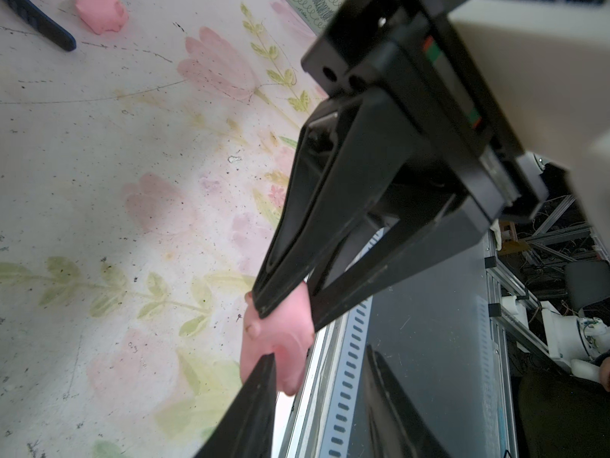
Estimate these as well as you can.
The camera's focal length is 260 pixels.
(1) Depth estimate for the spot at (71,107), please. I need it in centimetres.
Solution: Close to 24.9 centimetres.
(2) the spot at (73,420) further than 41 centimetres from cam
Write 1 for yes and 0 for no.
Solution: 0
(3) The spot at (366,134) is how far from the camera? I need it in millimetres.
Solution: 72 millimetres or so.
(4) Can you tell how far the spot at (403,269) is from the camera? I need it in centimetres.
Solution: It's roughly 9.3 centimetres from the lens.
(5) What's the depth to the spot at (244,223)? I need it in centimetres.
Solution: It's roughly 31.5 centimetres from the lens.
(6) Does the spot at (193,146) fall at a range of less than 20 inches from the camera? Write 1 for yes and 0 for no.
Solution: 1
